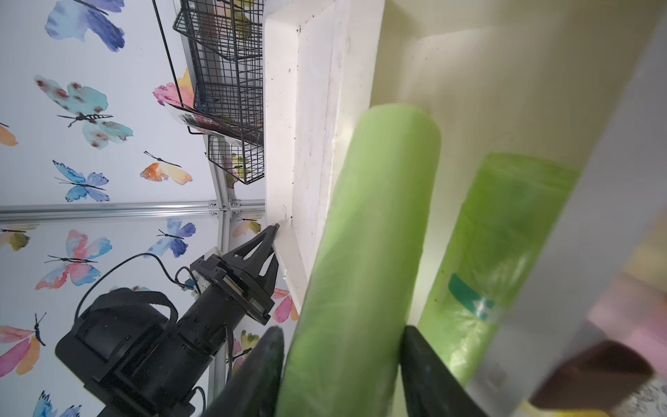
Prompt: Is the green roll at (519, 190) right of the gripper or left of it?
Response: right

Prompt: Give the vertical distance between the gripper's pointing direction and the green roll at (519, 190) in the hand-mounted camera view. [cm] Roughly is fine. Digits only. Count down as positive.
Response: -5

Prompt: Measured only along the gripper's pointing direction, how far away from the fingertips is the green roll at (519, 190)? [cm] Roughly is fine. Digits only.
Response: 2

